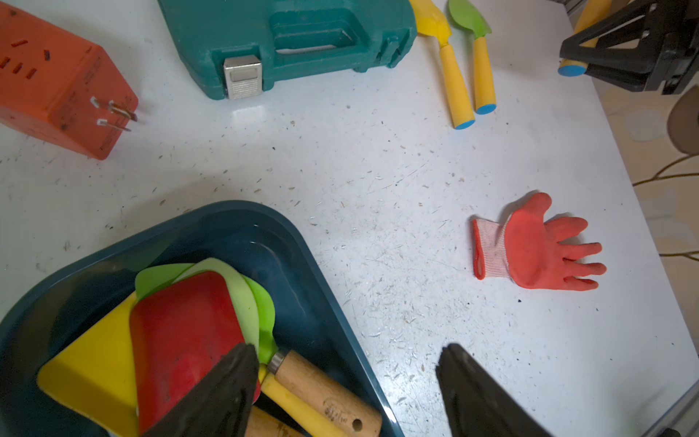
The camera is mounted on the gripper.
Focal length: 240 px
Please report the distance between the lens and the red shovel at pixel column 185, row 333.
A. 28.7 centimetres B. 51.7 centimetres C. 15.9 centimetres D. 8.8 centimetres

C. 15.9 centimetres

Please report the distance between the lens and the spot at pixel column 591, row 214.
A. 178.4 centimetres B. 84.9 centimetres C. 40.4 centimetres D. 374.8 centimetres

C. 40.4 centimetres

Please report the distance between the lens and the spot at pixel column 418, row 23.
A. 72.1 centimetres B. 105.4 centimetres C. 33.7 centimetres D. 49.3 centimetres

C. 33.7 centimetres

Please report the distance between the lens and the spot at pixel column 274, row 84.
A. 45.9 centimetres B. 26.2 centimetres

B. 26.2 centimetres

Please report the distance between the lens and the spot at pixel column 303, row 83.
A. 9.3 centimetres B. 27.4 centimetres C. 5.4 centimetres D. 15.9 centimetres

B. 27.4 centimetres

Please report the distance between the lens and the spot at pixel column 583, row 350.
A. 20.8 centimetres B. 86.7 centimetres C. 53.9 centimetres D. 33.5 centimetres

D. 33.5 centimetres

